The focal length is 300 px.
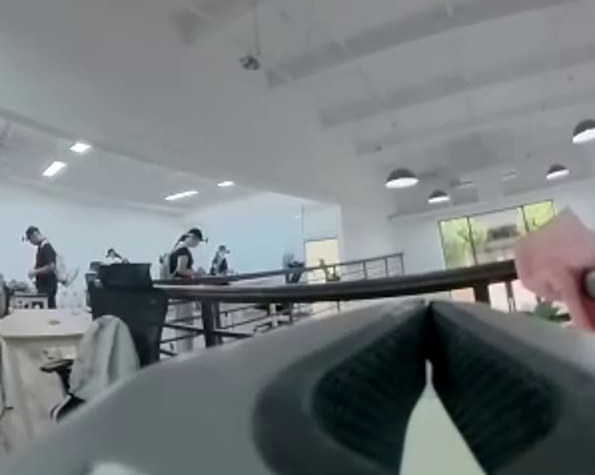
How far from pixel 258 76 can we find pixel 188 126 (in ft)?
4.31

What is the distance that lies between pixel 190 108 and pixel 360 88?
258.9 centimetres

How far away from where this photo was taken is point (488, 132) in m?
5.15

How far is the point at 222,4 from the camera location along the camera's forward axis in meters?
2.72

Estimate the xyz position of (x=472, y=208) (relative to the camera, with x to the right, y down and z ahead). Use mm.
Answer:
(3930, -520, 6137)

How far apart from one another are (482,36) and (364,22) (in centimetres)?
163.6

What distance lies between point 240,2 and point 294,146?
106.52 inches

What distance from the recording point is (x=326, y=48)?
11.548ft

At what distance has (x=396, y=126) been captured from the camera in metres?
5.53

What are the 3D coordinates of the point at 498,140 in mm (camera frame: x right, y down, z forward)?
(4236, -1974, 5243)

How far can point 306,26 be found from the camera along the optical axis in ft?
10.16

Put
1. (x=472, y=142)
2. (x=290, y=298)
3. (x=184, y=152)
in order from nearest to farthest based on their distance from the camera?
1. (x=290, y=298)
2. (x=184, y=152)
3. (x=472, y=142)

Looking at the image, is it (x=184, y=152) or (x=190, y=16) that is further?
(x=184, y=152)

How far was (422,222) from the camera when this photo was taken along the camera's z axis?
714.6 centimetres

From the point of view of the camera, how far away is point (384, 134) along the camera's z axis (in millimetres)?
5884

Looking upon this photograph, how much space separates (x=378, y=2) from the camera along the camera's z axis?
8.523 feet

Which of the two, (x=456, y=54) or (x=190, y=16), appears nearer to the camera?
(x=190, y=16)
